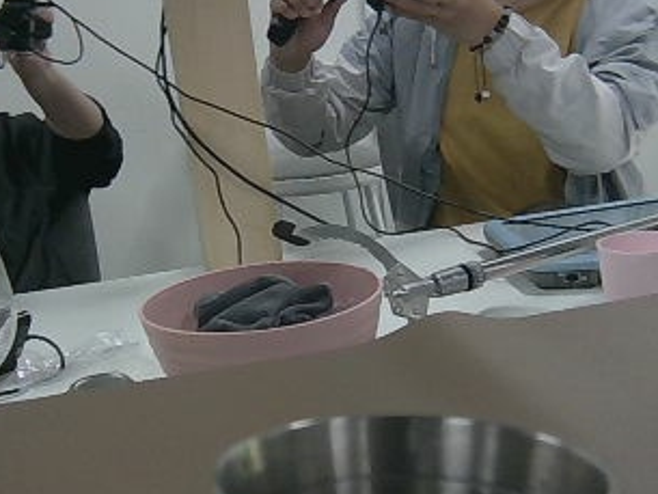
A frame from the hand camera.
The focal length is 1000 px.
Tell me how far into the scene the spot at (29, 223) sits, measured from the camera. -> The camera is separated from the spot at (29, 223) by 1.396 metres.
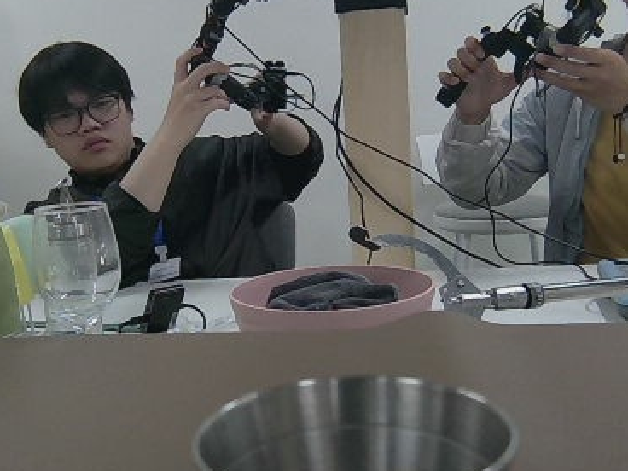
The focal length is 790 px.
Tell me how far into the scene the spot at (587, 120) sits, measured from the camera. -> The camera is separated from the spot at (587, 120) by 1.327 metres.
